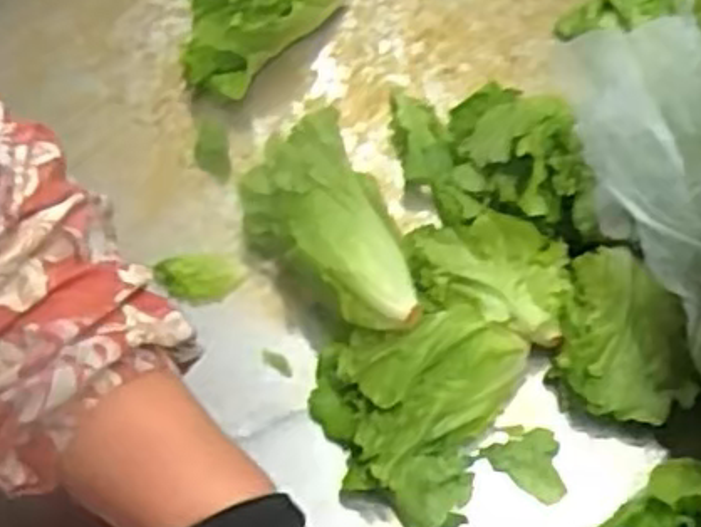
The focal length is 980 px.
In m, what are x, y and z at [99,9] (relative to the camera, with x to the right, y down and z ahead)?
(-0.170, -0.174, 0.674)

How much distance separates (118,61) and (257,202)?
17.0 cm

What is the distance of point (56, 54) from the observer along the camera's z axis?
2.156 feet

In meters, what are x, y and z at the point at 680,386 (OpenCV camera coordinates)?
(0.177, 0.066, 0.516)

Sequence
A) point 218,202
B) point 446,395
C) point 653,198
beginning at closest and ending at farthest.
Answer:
point 653,198, point 446,395, point 218,202

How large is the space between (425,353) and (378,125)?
179 mm

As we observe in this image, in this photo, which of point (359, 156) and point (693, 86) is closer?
point (693, 86)

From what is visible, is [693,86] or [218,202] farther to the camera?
[218,202]

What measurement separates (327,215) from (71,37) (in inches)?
9.51

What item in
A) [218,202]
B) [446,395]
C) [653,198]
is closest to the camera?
[653,198]

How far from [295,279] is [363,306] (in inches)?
2.57

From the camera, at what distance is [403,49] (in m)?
0.657

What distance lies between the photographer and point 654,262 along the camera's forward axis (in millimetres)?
459

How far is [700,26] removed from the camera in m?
0.482

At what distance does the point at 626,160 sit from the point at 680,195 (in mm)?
31

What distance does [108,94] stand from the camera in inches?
25.51

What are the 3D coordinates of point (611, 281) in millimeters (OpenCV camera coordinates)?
(144, 10, 528)

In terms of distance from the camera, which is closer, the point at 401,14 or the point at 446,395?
the point at 446,395

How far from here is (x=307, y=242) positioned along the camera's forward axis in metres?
0.536

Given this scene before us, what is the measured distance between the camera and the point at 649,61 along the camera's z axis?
0.478 meters

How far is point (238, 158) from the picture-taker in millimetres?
619

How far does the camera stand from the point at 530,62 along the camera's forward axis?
638mm

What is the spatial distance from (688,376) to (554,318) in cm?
7.8
